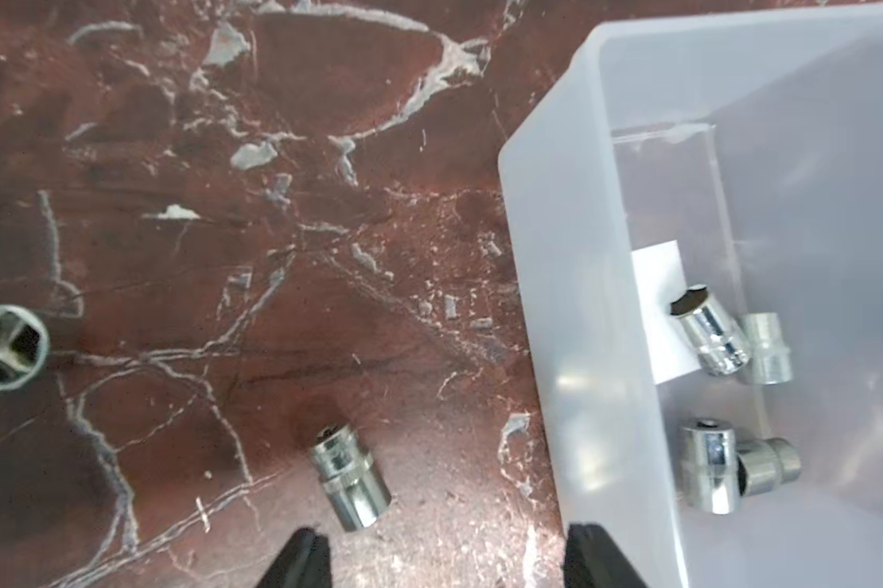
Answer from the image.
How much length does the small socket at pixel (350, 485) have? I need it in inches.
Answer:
1.2
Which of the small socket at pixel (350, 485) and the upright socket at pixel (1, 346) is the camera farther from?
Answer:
small socket
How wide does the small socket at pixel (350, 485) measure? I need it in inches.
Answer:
0.7
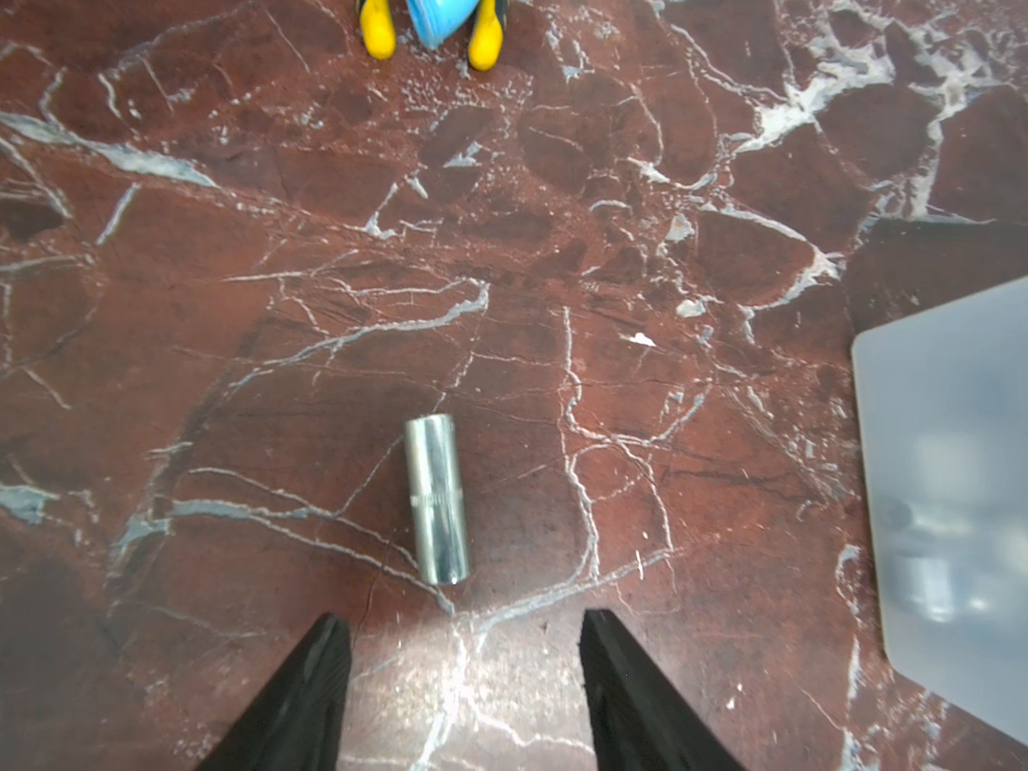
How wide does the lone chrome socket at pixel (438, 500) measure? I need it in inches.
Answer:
0.6
